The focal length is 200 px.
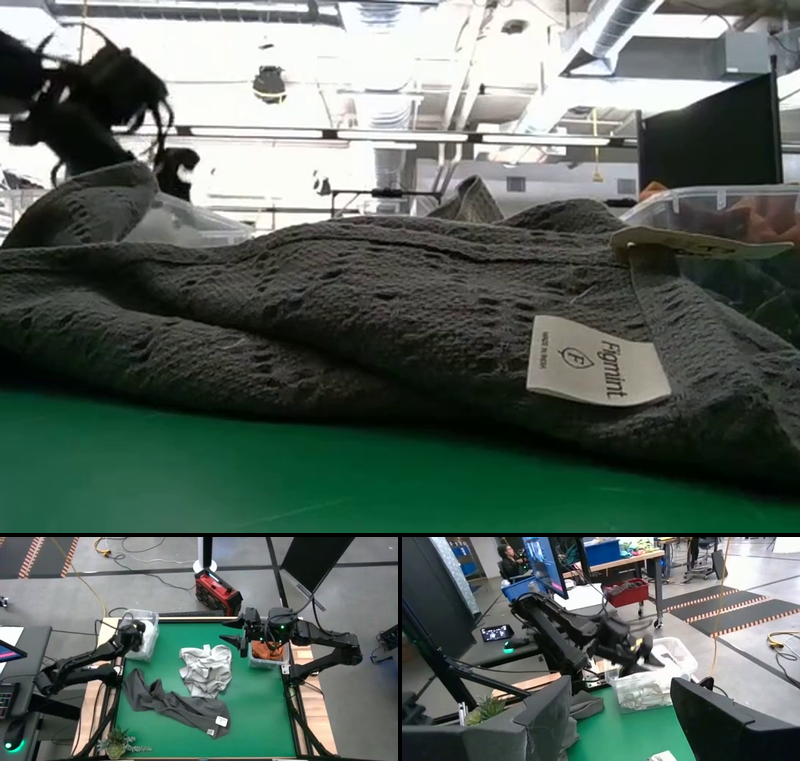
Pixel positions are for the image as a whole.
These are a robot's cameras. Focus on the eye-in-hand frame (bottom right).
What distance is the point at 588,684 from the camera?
2.446ft

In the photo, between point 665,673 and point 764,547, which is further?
point 764,547

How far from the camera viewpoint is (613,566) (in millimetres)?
2310

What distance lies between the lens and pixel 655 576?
8.721 feet

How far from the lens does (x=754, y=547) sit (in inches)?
219.52

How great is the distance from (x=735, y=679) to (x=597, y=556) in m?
1.92

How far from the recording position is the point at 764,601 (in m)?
3.13

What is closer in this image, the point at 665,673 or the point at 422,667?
the point at 665,673

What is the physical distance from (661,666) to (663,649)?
0.581ft

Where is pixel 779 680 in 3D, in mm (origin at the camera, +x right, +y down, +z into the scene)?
(1564, 267, 1763)

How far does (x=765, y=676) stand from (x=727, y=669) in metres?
0.30

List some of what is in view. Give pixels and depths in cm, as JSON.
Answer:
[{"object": "desk", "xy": [614, 564], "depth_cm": 230.6}]

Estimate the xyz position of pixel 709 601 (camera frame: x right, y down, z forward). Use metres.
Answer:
(1.834, -0.850, 3.471)

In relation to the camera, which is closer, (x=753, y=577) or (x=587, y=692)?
(x=587, y=692)

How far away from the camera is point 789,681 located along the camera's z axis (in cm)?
173.9

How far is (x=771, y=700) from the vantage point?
160.4 centimetres

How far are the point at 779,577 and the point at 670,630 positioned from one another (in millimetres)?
2859

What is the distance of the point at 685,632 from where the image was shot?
271.9 cm
